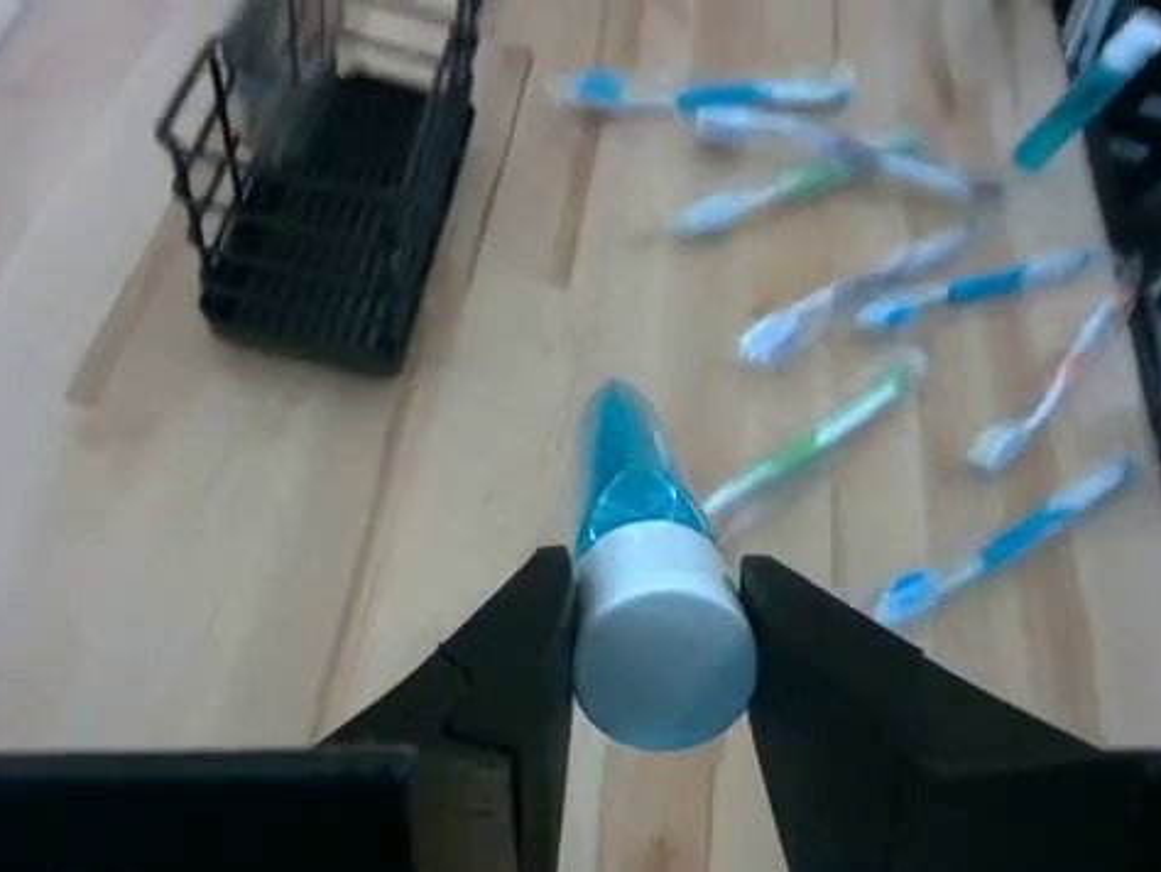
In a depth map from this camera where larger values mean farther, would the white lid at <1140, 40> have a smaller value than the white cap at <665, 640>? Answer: no
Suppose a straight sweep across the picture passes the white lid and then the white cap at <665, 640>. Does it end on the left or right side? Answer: left
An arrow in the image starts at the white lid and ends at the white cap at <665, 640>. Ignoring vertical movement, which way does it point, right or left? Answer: left
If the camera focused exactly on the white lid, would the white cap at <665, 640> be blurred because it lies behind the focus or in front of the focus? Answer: in front of the focus
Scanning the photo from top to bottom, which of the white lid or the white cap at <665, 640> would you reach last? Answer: the white cap
